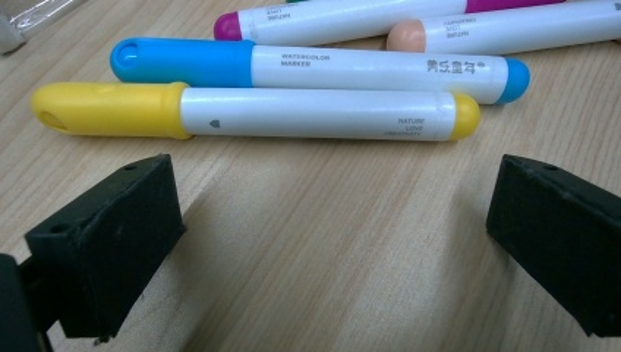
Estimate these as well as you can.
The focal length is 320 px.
Tip to tip, the yellow marker at (173,110) measures about 13.4 centimetres.
The yellow marker at (173,110) measures 1.4 centimetres across.
The distance separating the yellow marker at (173,110) and the magenta marker at (309,22) is roughly 5.4 centimetres.
The estimated depth of the yellow marker at (173,110) from the camera is 9.3 centimetres.
